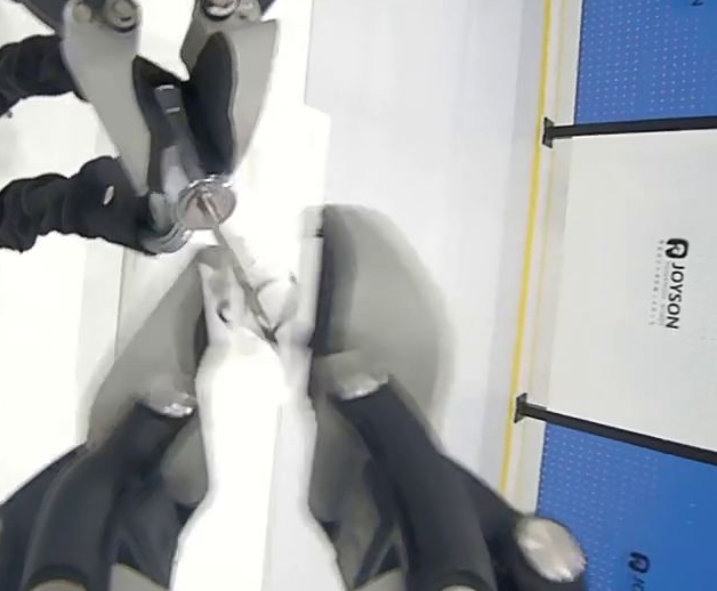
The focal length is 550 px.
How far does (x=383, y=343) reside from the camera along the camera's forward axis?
104 mm

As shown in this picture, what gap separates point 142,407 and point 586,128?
323.6 centimetres

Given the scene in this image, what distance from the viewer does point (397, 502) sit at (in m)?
0.07

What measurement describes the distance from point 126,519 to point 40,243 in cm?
37.6

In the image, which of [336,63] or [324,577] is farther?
[324,577]

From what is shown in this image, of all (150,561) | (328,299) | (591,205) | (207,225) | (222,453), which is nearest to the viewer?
(150,561)

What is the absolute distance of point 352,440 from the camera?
8.4 centimetres

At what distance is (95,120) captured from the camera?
39.1 centimetres

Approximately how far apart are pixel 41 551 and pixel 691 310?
10.049ft

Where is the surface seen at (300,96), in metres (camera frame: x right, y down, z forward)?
(-0.064, -0.215, 0.566)

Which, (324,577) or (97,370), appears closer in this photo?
(97,370)

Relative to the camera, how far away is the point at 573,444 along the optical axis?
3032 mm

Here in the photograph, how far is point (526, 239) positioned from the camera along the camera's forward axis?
2875 millimetres

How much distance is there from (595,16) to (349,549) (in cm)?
344.1

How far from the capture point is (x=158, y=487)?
0.253ft

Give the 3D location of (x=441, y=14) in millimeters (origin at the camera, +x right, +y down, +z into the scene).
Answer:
(297, -1023, 1927)

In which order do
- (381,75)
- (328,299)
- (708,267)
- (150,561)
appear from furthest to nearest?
(708,267), (381,75), (328,299), (150,561)

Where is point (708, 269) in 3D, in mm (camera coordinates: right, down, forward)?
(1594, -124, 2658)

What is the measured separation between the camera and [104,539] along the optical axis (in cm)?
6.5

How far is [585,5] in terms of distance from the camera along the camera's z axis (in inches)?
115.09

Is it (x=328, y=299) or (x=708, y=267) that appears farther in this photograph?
(x=708, y=267)

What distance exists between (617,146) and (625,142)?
0.04 meters

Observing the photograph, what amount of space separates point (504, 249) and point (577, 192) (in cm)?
67.1
